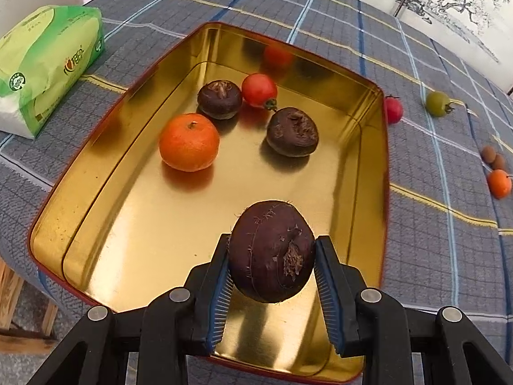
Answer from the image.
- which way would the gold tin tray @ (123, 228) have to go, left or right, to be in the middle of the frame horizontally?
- right
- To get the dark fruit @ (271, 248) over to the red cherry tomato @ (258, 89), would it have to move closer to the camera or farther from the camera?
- farther
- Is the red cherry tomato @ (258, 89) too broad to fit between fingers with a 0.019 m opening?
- yes
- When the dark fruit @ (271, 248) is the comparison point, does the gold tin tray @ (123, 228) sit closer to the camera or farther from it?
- farther
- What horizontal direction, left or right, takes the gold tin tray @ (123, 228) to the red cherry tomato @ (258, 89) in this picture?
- right
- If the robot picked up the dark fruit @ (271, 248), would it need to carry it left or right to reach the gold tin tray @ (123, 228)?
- left
